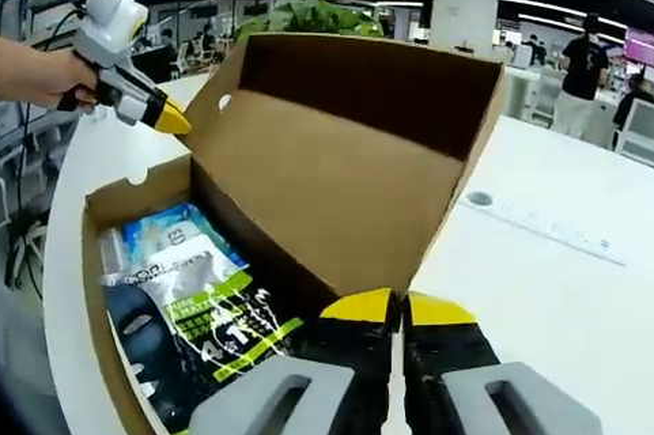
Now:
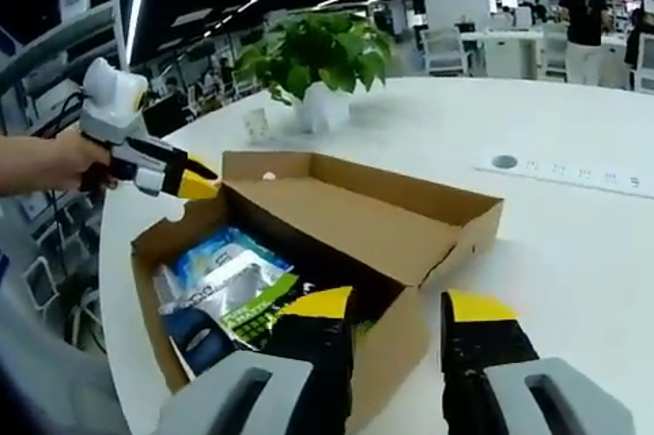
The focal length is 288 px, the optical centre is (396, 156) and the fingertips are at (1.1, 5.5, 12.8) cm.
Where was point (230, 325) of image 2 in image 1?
[173, 316]
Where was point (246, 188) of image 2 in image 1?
[214, 167]
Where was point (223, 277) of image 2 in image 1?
[173, 260]
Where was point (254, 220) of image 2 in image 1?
[214, 204]
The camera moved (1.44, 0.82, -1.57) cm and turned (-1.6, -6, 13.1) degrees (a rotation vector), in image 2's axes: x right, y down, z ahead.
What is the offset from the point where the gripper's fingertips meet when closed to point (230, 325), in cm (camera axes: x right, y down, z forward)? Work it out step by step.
In image 1: (173, 316)
Lens distortion: too large to triangulate
Depth by eye: about 15.1 cm
Right of the camera: about -11.6 cm
Down from the camera: about 11.8 cm
Offset = (right, down, depth) - fingertips = (-11.6, 11.8, 15.1) - (1.1, 5.5, 12.8) = (-12.7, 6.3, 2.3) cm
Between the fingers? no
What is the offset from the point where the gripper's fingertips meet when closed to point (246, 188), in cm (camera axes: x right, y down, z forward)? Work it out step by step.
In image 1: (214, 167)
Lens distortion: too large to triangulate
Depth by eye: about 30.5 cm
Right of the camera: about -17.6 cm
Down from the camera: about 3.8 cm
Offset = (right, down, depth) - fingertips = (-17.6, 3.8, 30.5) - (1.1, 5.5, 12.8) = (-18.7, -1.7, 17.7) cm
Between the fingers? no
